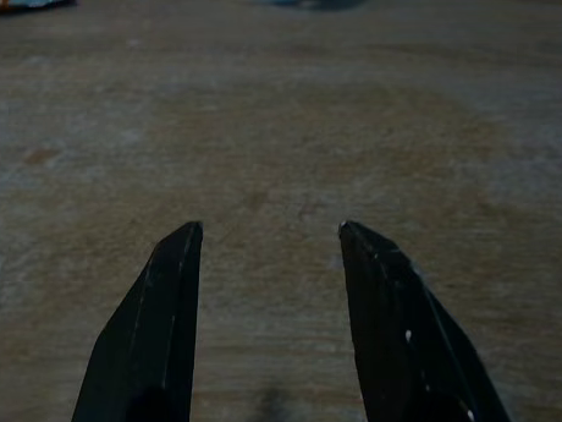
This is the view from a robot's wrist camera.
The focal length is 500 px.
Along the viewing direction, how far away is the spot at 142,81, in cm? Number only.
29.0
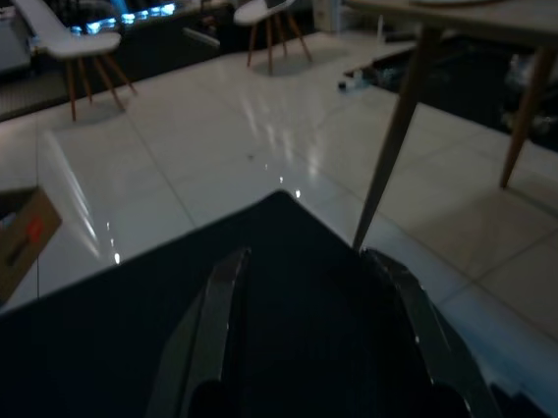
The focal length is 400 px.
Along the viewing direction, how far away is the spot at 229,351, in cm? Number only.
7.3
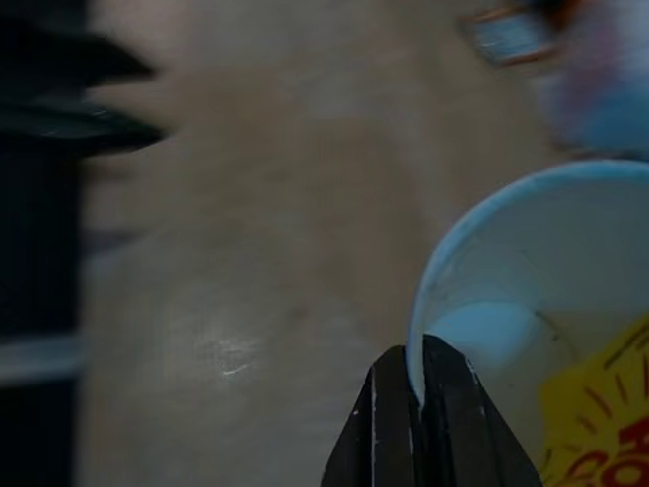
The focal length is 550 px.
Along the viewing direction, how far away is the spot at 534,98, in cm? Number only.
50.1
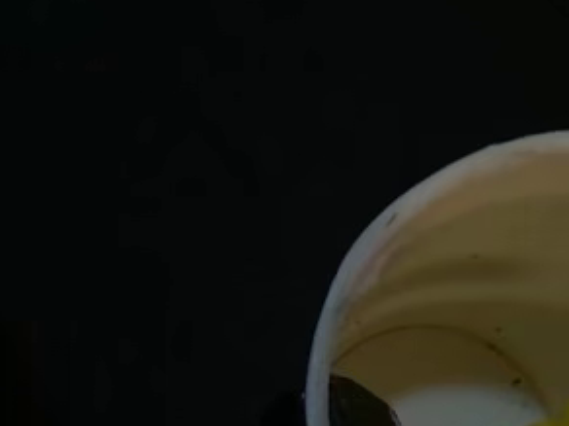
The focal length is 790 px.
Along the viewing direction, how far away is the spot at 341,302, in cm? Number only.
9.1
